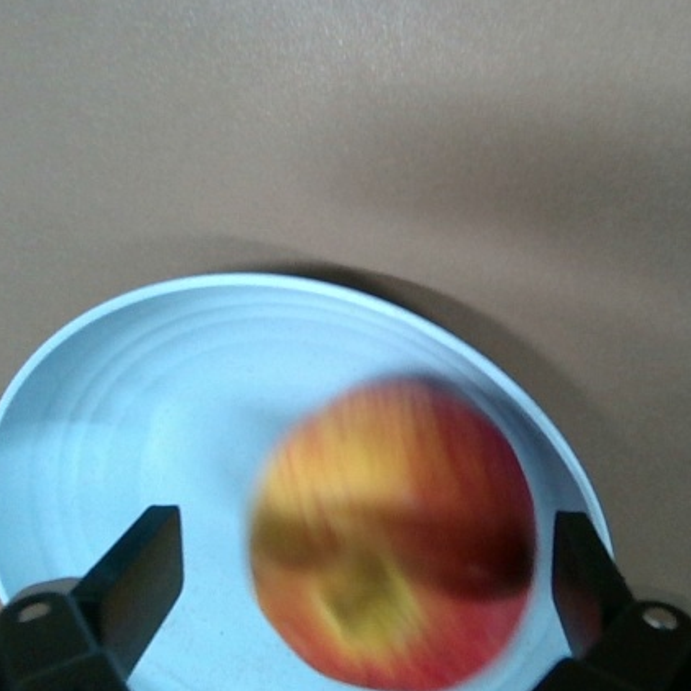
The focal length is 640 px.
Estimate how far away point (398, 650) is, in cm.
14.8
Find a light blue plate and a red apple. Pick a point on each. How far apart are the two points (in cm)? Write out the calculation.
Light blue plate: pixel (126, 433), depth ≈ 20.8 cm
Red apple: pixel (395, 555), depth ≈ 14.4 cm
Gap in the image plane ≈ 9.1 cm
Depth gap = 20.8 - 14.4 = 6.4 cm
Distance = √(gap in the image plane² + depth gap²) = √(9.1² + 6.4²) = 11.1 cm
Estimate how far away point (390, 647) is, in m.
0.15
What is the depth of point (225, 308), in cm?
18.2
